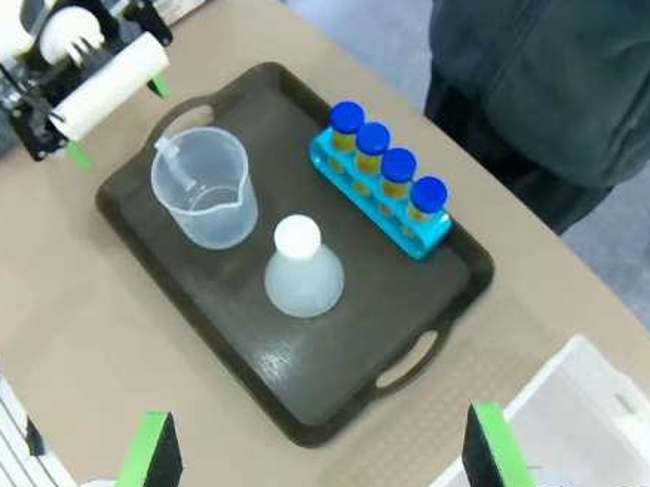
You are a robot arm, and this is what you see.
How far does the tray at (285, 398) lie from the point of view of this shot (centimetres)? approx. 53.9 centimetres
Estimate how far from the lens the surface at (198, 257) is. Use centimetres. approx. 59.3 centimetres
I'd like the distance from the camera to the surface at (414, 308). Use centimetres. approx. 57.1 centimetres
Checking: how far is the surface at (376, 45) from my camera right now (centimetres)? approx. 182.5 centimetres
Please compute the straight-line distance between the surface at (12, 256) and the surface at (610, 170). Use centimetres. approx. 73.9 centimetres
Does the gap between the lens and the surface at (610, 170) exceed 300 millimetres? yes
